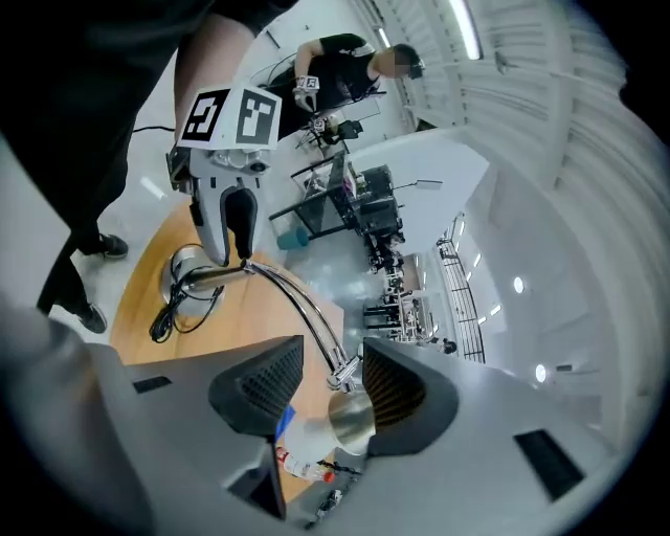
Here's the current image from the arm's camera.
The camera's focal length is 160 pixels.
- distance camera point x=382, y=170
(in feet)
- Its depth is about 7.9 feet.
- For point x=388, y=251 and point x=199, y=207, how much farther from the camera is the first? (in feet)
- 13.9 feet behind.
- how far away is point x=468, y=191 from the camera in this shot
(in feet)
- I'd estimate 8.4 feet.
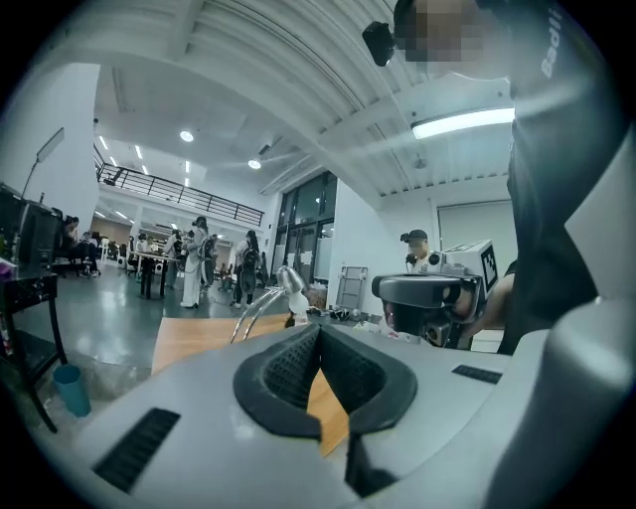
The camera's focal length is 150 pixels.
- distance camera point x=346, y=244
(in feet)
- Its depth is about 11.9 feet.
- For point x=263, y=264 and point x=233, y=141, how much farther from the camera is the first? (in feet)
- 6.4 feet behind.
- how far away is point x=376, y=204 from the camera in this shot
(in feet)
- I'd estimate 9.7 feet.
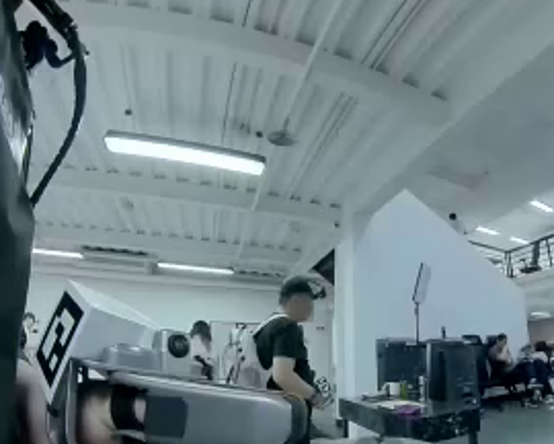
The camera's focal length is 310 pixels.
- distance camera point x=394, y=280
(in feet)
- Its depth is about 10.7 feet.
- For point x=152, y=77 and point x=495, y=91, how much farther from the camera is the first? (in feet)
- 2.1 feet behind.
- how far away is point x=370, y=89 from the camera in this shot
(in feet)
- I'd estimate 6.1 feet.
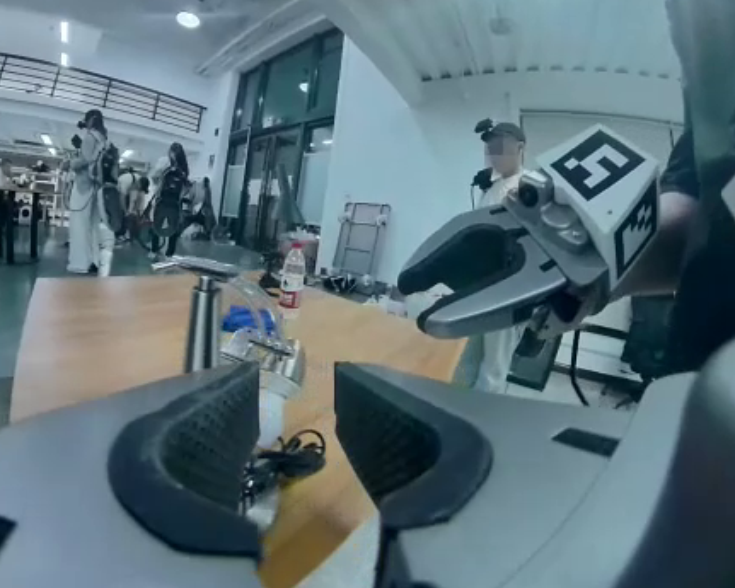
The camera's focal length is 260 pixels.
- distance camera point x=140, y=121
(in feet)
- Its depth is about 10.9 feet.
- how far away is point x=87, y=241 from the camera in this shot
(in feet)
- I'd estimate 4.5 feet.
